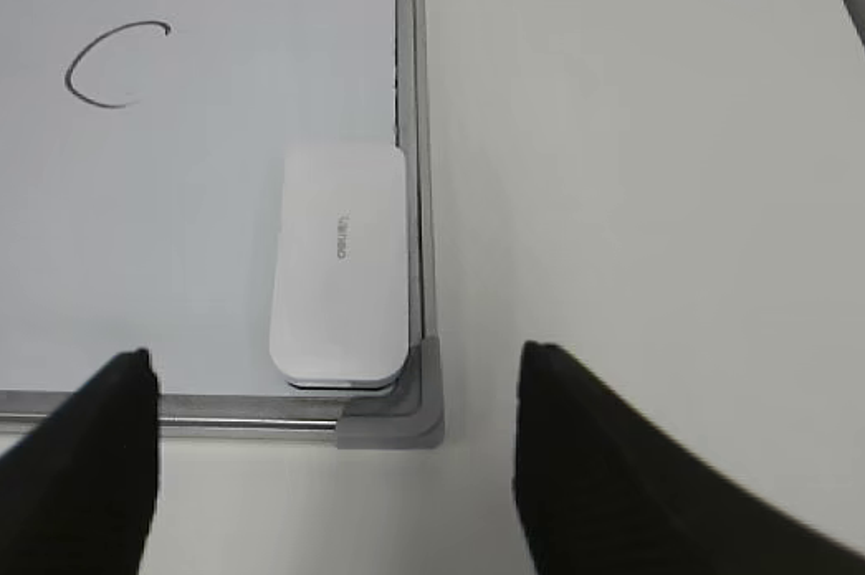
In the gripper's forward direction, the gap from the tips to the eraser at (338, 263) measures 24.1 centimeters.
Measured left/right from the fingertips, the eraser at (338, 263) sits 0.7 centimeters to the right.
